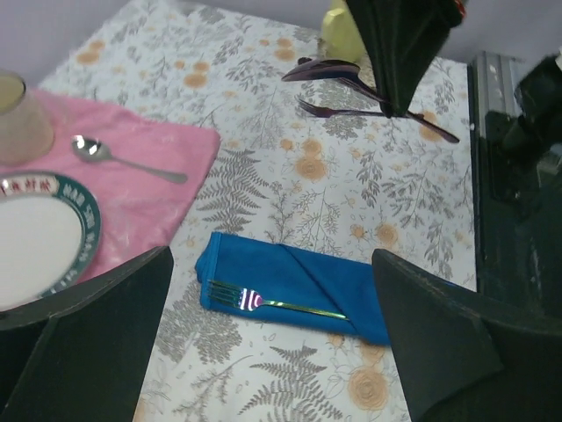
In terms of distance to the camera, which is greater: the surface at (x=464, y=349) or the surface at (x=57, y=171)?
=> surface at (x=57, y=171)
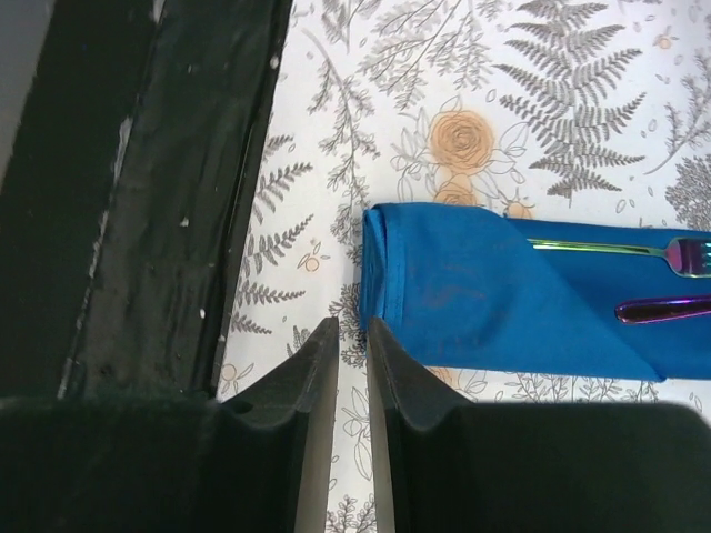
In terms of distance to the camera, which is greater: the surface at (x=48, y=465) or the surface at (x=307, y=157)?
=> surface at (x=307, y=157)
